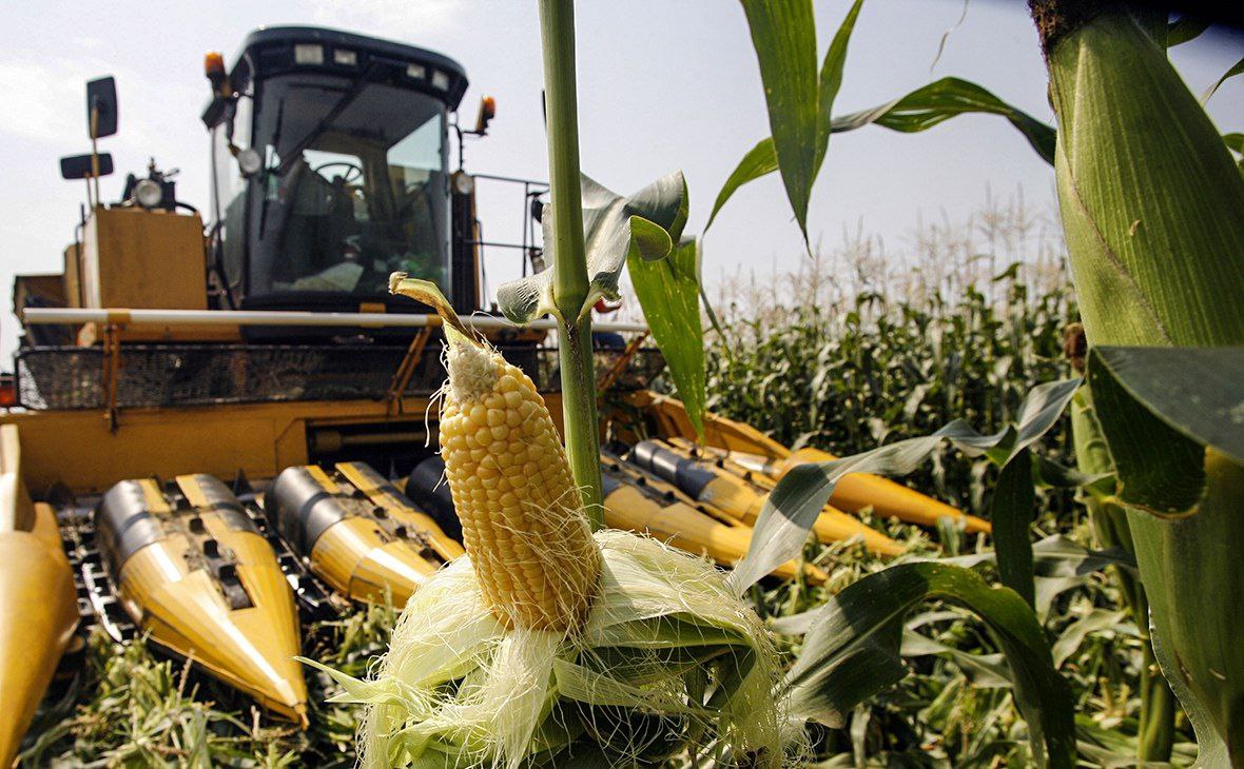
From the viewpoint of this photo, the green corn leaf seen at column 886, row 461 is 68.3 cm away.
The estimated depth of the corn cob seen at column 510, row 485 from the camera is 47.5 cm.
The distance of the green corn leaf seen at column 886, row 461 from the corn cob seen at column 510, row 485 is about 32.7 cm.
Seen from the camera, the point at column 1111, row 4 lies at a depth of 46.5 cm.
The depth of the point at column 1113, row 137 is 45.4 cm.
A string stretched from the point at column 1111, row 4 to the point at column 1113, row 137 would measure 7.1 cm.
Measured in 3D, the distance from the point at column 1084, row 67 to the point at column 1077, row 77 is 0.5 cm.
